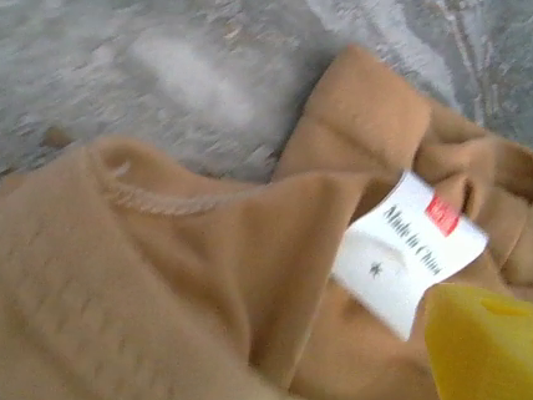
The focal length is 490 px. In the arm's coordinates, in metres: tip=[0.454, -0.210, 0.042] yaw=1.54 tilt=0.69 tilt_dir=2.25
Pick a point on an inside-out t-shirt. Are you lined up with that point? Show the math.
Inside-out t-shirt: at (138, 302)
Where the gripper would land, going straight down: (238, 311)
Gap right in the picture ~ -0.024 m
Gap up in the picture ~ 0.010 m
Picture right, in the arm's axes = (cos(yaw), sin(yaw)) = (cos(1.54), sin(1.54)) = (0.031, 1.000)
Picture up, in the arm's axes = (-sin(yaw), cos(yaw)) = (-1.000, 0.031)
Move = gap right * picture right + gap up * picture up = -0.024 * (0.031, 1.000) + 0.010 * (-1.000, 0.031) = (-0.011, -0.024) m
New position = tip + move = (0.454, -0.210) + (-0.011, -0.024) = (0.443, -0.234) m
Distance to move = sqrt((-0.011)**2 + (-0.024)**2) = 0.026 m
Lined up (within 0.02 m)? 0.026 >= 0.02, so no
